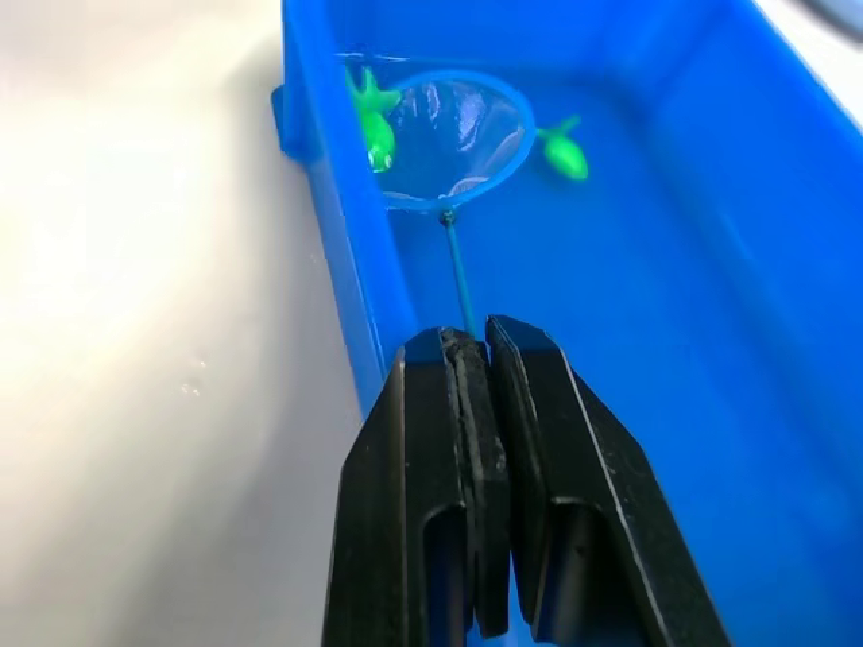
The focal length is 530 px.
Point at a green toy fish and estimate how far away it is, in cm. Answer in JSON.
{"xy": [561, 151], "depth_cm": 23.5}
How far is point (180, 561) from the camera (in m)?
0.14
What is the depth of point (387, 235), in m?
0.12
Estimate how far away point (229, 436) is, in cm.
16.4
